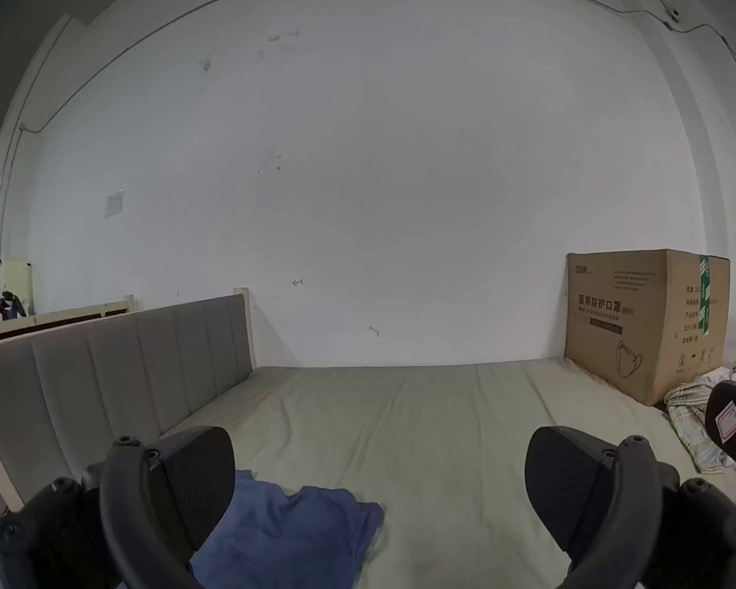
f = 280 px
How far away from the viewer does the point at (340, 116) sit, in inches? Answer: It's about 44.9 inches away.
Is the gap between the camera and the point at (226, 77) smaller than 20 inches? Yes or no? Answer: No.
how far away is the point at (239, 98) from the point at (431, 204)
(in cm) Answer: That's roughly 118.6 centimetres.
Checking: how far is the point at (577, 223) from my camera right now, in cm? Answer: 106.9 centimetres or so.
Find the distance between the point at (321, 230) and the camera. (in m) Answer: Somewhere near 1.201 metres.
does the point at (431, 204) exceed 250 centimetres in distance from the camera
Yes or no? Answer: No.
